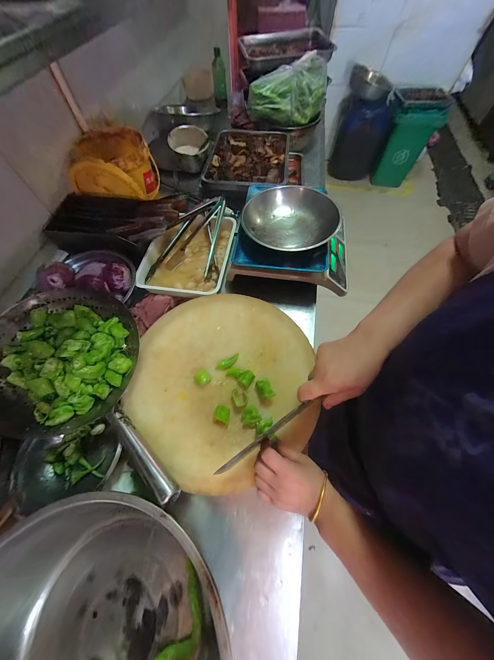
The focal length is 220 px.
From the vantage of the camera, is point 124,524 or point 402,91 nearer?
point 124,524

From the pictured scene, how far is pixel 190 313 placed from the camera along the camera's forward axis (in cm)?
54.5

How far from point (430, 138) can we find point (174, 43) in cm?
194.7

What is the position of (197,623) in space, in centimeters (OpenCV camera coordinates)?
(-7.2, 42.8, 32.8)

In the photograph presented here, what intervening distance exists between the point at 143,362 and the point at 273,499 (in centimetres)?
35.7

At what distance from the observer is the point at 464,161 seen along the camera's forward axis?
5.836 ft

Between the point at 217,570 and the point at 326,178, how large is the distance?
8.455 ft

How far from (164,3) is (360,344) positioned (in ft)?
4.188

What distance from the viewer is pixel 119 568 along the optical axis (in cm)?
39.4

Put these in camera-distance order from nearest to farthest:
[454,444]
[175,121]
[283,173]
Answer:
[454,444], [283,173], [175,121]

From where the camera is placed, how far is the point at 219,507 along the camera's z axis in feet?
1.395

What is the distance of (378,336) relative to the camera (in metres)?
0.312

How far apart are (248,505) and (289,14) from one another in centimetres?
305.3

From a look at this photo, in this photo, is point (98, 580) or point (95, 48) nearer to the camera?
point (98, 580)

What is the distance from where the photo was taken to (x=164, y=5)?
762 mm

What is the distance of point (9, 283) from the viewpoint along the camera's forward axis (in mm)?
583

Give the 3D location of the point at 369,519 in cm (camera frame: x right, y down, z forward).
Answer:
(16.3, 25.2, 29.8)

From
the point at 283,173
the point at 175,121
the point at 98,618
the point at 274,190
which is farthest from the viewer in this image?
the point at 175,121

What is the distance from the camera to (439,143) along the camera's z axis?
182.7 cm

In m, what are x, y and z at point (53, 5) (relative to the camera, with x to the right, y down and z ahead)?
(-0.243, -0.407, 0.282)

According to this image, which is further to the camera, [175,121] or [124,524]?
[175,121]

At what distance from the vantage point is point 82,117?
668 millimetres

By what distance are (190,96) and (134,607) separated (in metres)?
1.886
